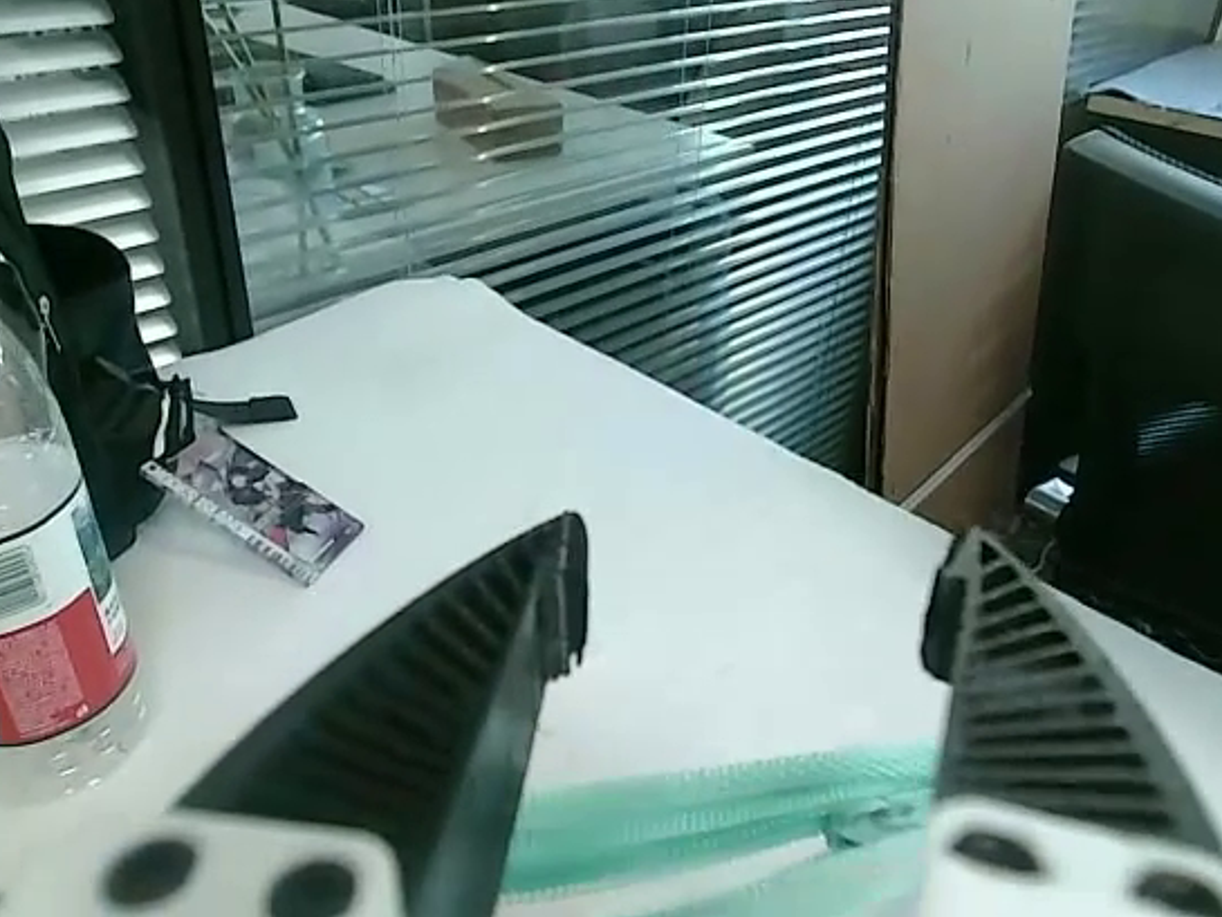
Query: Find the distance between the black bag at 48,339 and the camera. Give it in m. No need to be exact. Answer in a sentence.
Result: The estimated depth of the black bag at 48,339 from the camera is 0.40 meters.
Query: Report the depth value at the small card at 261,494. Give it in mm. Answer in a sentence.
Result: The small card at 261,494 appears at a camera distance of 490 millimeters.
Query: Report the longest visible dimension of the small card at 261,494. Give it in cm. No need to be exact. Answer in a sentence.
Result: The longest measurement of the small card at 261,494 is around 9 centimeters.
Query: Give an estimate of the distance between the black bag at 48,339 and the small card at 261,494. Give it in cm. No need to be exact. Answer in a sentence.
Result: Taking depth into account, the black bag at 48,339 and the small card at 261,494 are 12 centimeters apart.
